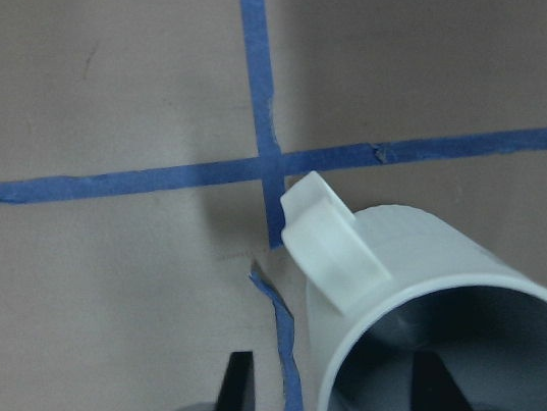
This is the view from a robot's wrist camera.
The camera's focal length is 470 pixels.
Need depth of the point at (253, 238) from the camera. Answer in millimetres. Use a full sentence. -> From where the picture was taken, the point at (253, 238) is about 213 mm away.
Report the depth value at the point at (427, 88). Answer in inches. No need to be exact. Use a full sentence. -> From the lens, the point at (427, 88) is about 8 in away.
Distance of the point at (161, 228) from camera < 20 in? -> Yes.
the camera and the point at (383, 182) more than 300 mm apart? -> No.
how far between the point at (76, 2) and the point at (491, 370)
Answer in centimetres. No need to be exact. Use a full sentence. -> The distance of the point at (76, 2) from the point at (491, 370) is about 21 cm.
